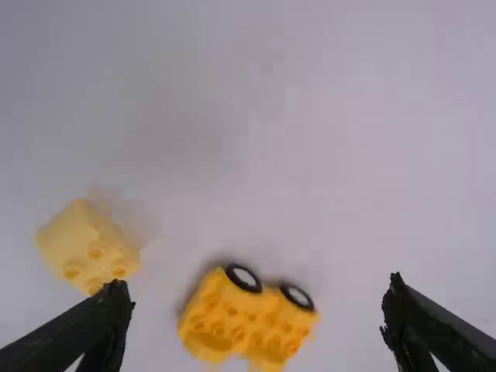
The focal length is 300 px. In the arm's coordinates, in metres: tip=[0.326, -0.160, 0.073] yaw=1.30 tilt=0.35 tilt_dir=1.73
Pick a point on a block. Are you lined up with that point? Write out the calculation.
Block: at (87, 251)
Spot straight below the gripper: (202, 194)
Gap right in the image ≈ -0.065 m
Gap up in the image ≈ -0.019 m
Image right, in the arm's axes = (cos(yaw), sin(yaw)) = (cos(1.30), sin(1.30)) = (0.267, 0.964)
Image up, in the arm's axes = (-sin(yaw), cos(yaw)) = (-0.964, 0.267)
Move = gap right × image right + gap up × image up = -0.065 × (0.267, 0.964) + (-0.019) × (-0.964, 0.267) = (0.001, -0.068) m
Target = tip + move = (0.326, -0.160) + (0.001, -0.068) = (0.327, -0.228) m
Distance to move = √(0.001² + (-0.068)²) = 0.068 m
Lined up (within 0.02 m)? 0.068 ≥ 0.02, so no
